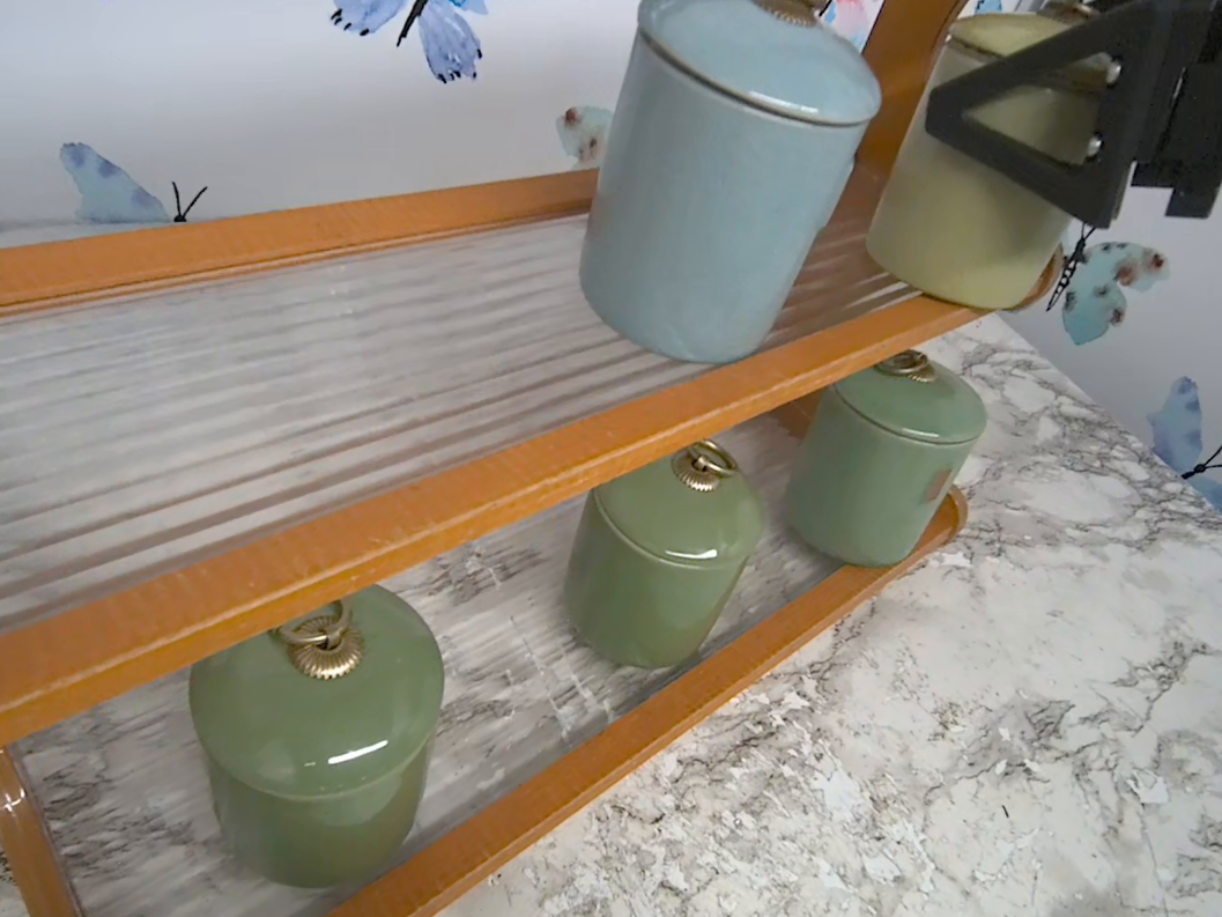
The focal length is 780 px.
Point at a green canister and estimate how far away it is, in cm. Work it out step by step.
Position in the image: (315, 709)
Edges: (213, 798), (441, 700)
Apparent size = √((441 − 213)² + (798 − 700)²) = 248 px
Real size ≈ 7.1 cm
Distance from the camera = focal length × real size ÷ apparent size = 780 × 7.1 ÷ 248 = 22.3 cm
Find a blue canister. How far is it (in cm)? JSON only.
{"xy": [746, 91], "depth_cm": 21.5}
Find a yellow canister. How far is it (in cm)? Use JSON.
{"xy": [962, 236], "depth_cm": 32.8}
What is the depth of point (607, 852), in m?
0.320
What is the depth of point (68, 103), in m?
0.454
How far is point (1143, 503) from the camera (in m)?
0.577
